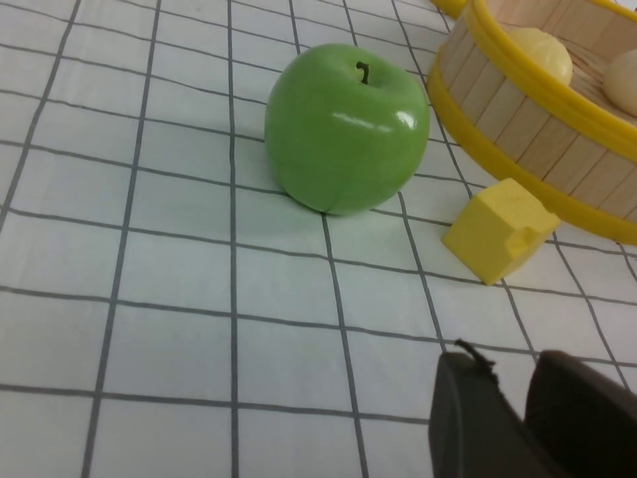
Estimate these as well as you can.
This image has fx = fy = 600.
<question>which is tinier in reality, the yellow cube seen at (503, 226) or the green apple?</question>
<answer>the yellow cube</answer>
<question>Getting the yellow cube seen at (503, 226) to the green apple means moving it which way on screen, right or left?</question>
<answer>left</answer>
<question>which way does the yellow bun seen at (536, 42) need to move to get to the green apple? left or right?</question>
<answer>left</answer>
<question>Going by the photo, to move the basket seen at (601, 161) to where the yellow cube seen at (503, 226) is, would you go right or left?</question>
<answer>left</answer>
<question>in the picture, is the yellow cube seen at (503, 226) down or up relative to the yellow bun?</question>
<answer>down</answer>
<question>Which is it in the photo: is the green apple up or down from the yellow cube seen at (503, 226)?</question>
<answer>up</answer>
